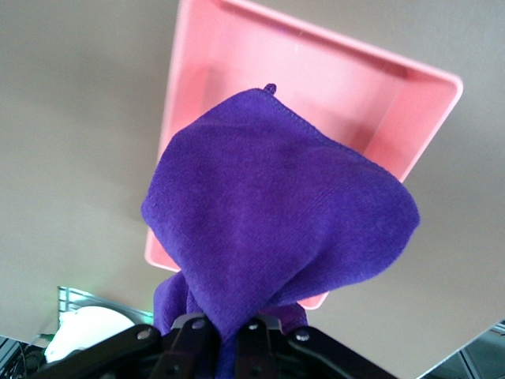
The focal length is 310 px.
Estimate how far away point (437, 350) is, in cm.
60.7
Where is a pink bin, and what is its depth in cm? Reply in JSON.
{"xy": [381, 103], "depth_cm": 36.5}
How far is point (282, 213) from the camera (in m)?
0.130
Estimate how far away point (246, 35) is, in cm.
34.0
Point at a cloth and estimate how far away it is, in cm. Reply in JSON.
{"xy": [272, 216], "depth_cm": 13.0}
